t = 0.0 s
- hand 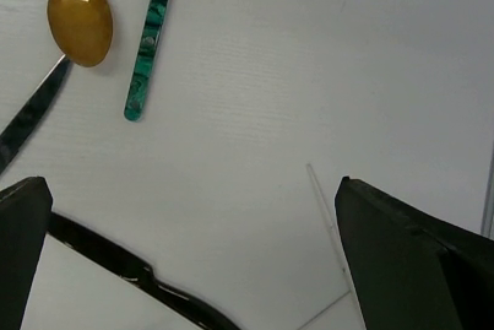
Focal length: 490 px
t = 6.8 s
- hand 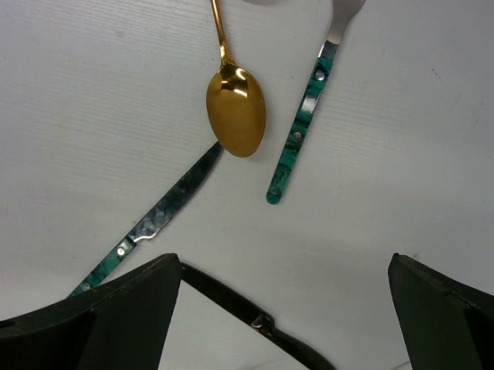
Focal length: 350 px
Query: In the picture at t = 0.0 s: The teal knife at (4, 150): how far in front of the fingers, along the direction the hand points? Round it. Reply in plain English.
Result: Depth-wise, along the approach, the teal knife at (4, 150) lies in front of the fingers by 12cm.
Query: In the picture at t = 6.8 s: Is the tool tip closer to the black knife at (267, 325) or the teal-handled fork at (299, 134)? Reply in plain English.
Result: Among the black knife at (267, 325) and the teal-handled fork at (299, 134), the end effector's fingertips are closer to the teal-handled fork.
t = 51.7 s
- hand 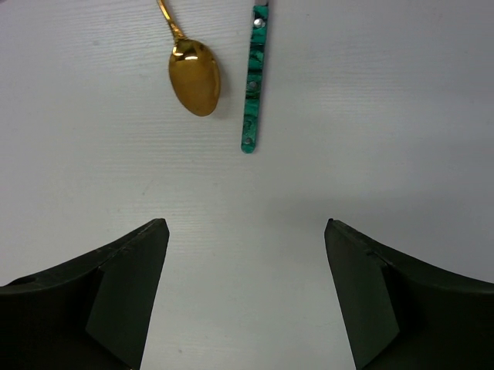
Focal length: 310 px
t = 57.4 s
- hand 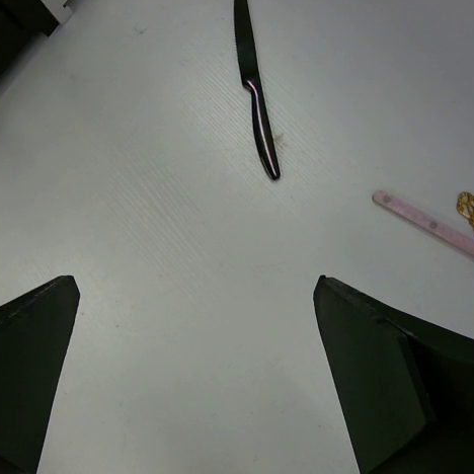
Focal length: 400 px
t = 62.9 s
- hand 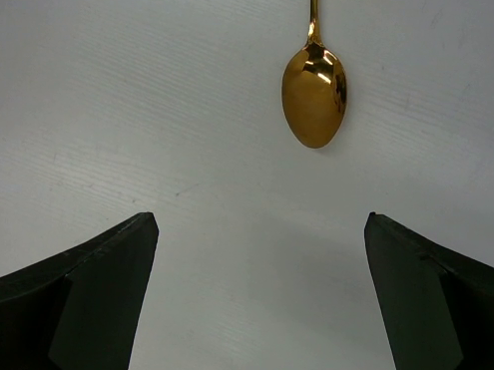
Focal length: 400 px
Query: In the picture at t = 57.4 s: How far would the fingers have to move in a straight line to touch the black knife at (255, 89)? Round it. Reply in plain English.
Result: The black knife at (255, 89) lies roughly 30cm from the fingertips.
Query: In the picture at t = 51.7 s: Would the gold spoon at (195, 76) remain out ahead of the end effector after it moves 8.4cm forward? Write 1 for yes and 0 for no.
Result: 1
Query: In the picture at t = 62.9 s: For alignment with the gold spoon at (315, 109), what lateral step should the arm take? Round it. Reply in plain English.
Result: The sideways correction needed to align the end effector with the gold spoon at (315, 109) is 4cm to the right.
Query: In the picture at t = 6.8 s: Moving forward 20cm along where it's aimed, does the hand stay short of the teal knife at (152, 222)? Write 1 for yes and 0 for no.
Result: 0
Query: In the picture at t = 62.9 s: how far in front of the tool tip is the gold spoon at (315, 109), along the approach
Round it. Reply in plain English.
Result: Projected onto the approach axis, the distance from the fingertips to the gold spoon at (315, 109) comes to 11cm.
